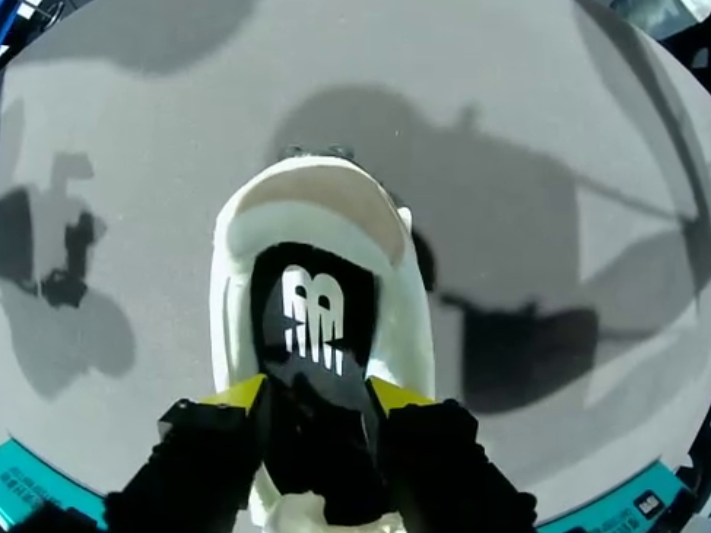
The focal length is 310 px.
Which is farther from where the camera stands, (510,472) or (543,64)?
(510,472)

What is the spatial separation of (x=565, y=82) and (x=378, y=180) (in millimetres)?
183

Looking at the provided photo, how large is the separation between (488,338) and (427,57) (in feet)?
0.632

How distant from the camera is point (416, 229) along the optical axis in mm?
183

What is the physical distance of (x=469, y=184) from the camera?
18.0cm

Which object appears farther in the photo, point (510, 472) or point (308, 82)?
point (510, 472)

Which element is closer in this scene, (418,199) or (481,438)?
(418,199)

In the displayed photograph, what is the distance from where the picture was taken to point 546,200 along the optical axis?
0.598 feet

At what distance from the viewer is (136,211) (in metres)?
0.175

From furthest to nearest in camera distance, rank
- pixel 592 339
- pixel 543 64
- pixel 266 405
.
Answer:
1. pixel 592 339
2. pixel 543 64
3. pixel 266 405

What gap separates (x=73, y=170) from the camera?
0.167 metres

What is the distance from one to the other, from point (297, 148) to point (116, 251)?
0.154m

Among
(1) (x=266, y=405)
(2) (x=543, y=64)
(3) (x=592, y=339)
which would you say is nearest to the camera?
(1) (x=266, y=405)

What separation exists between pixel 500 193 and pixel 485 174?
0.051 feet

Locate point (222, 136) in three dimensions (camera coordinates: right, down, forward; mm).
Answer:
(-83, -83, 172)

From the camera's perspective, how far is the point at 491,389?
0.651ft

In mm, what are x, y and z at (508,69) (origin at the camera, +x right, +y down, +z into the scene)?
(114, -141, 170)

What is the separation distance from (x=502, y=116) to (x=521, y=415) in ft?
0.737

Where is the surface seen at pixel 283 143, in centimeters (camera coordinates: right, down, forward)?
(-4.3, -7.5, 17.4)

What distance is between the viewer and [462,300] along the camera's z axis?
18.9 cm

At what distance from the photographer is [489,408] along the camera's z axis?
20.1cm

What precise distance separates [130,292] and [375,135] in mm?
203

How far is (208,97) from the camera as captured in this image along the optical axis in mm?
167
